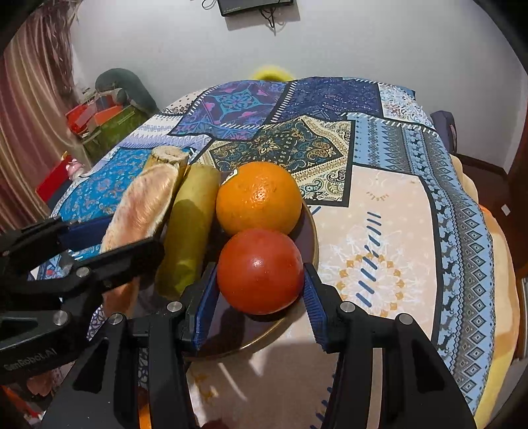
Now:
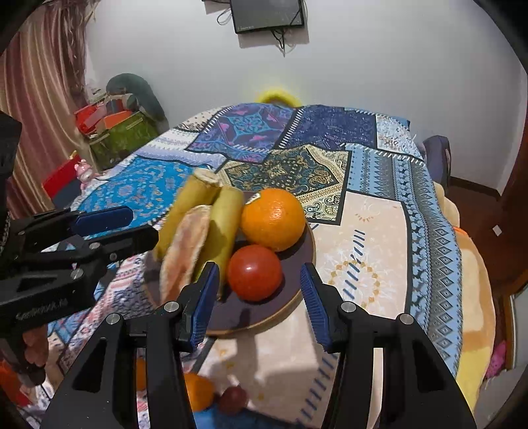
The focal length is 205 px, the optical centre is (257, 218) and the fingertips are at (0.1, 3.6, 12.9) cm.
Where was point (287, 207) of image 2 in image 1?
[274, 183]
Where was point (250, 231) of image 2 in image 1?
[228, 219]
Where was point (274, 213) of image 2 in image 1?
[256, 193]
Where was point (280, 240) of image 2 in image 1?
[267, 228]
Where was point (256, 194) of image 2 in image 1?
[234, 171]
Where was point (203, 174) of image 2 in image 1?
[165, 152]
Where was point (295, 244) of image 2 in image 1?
[290, 233]
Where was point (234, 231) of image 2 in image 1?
[208, 220]
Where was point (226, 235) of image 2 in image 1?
[198, 224]
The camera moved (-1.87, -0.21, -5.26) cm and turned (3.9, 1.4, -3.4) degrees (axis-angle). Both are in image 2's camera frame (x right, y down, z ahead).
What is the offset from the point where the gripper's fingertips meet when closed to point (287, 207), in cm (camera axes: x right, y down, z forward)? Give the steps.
Same point in image 1: (274, 183)
Lens distortion: small
Without the rotation = (274, 183) rotated by (-3.9, -1.4, 3.4) degrees = (270, 198)
Disparity in x = 270 - 287 = -17 px
Pixels from centre = 270 - 257 = 13 px
Depth = (focal length * move right - pixels from centre * move ahead) / disparity = (205 * (-1.87) - 13 * (-5.26)) / (-17) = (-383.35 - (-68.38)) / (-17) = -314.97 / (-17) = 18.5 cm
Right of the camera = (x - centre x) * depth / focal length = (287 - 257) * 18.5 / 205 = 2.7 cm
Down from the camera = (y - centre y) * depth / focal length = (207 - 218) * 18.5 / 205 = -1.0 cm
Offset = (right, down, depth) - fingertips = (2.7, -1.0, 18.5) - (0.1, 3.6, 12.9) = (2.6, -4.6, 5.6) cm
Is that point where the fingertips would close? no
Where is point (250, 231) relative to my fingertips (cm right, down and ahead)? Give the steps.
Same point in image 1: (228, 219)
Lens distortion: small
Without the rotation = (228, 219) rotated by (-3.9, -1.4, 3.4) degrees = (222, 231)
Disparity in x = 222 - 250 = -28 px
Pixels from centre = 222 - 257 = -35 px
Depth = (focal length * move right - pixels from centre * move ahead) / disparity = (205 * (-1.87) - (-35) * (-5.26)) / (-28) = (-383.35 - 184.1) / (-28) = -567.45 / (-28) = 20.3 cm
Right of the camera = (x - centre x) * depth / focal length = (250 - 257) * 20.3 / 205 = -0.7 cm
Down from the camera = (y - centre y) * depth / focal length = (231 - 218) * 20.3 / 205 = 1.3 cm
Offset = (right, down, depth) - fingertips = (-0.7, 1.3, 20.3) - (0.1, 3.6, 12.9) = (-0.8, -2.3, 7.4) cm
Is that point where the fingertips would close? no
